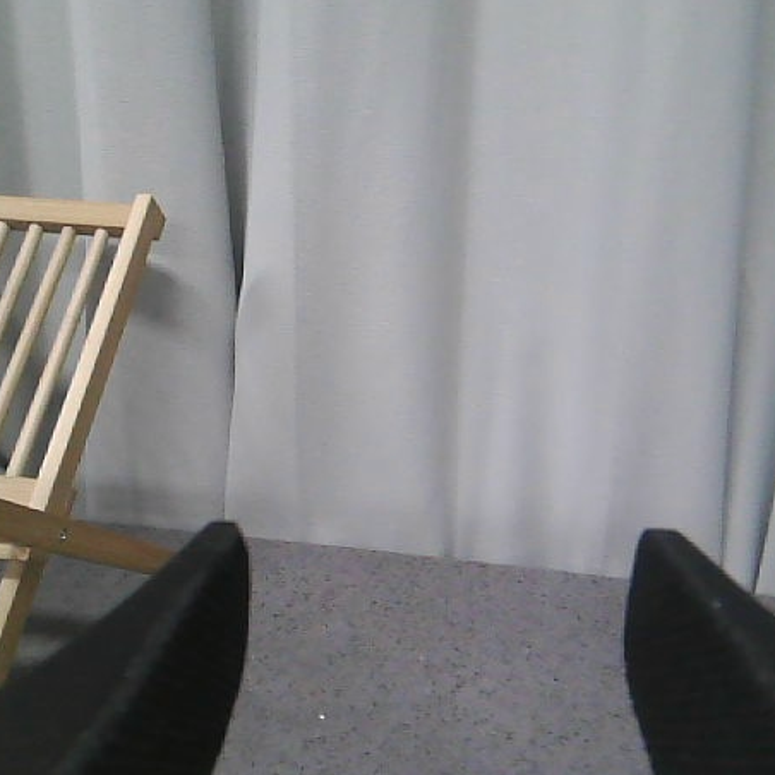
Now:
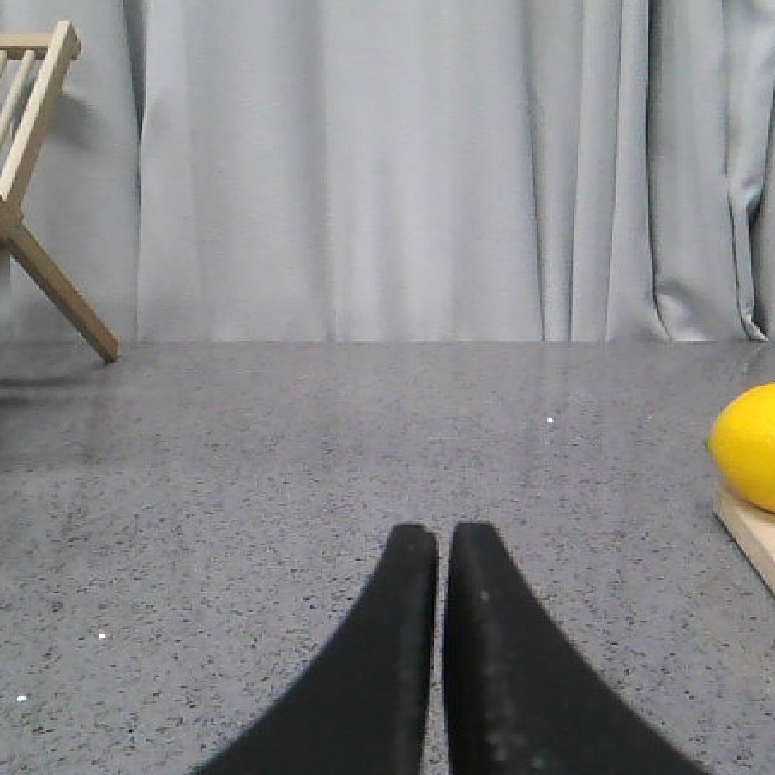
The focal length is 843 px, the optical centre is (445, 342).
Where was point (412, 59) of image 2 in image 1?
[583, 237]
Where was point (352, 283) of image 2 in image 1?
[481, 486]
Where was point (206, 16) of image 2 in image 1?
[324, 179]
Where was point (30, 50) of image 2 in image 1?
[102, 229]
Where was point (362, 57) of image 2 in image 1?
[517, 222]
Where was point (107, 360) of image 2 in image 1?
hidden
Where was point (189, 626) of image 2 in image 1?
out of view
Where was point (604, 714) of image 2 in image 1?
on the gripper
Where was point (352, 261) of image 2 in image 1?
[483, 461]
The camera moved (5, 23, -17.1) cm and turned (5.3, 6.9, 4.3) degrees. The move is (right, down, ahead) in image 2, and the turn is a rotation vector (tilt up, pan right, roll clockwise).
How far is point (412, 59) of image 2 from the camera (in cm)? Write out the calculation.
In image 1: (583, 237)
Lens distortion: small
With the camera's turn undone = (583, 237) rotated by (-5.3, -6.9, -4.3) degrees = (474, 310)
Parallax in y = 310 - 59 = 251 px
Pixels from centre = 310 - 342 = -32 px
Depth = (focal length * move down - pixels from centre * move ahead) / parallax = (843 * 23 - (-32) * (-17.1)) / 251 = (19389 - 547.2) / 251 = 18841.8 / 251 = 75.1 cm
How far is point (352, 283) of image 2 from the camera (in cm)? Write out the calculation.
In image 1: (481, 486)
Lens distortion: small
With the camera's turn undone = (481, 486) rotated by (-5.3, -6.9, -4.3) degrees = (393, 569)
Parallax in y = 569 - 283 = 286 px
Pixels from centre = 569 - 342 = 227 px
Depth = (focal length * move down - pixels from centre * move ahead) / parallax = (843 * 23 - 227 * (-17.1)) / 286 = (19389 - (-3881.7)) / 286 = 23270.7 / 286 = 81.4 cm
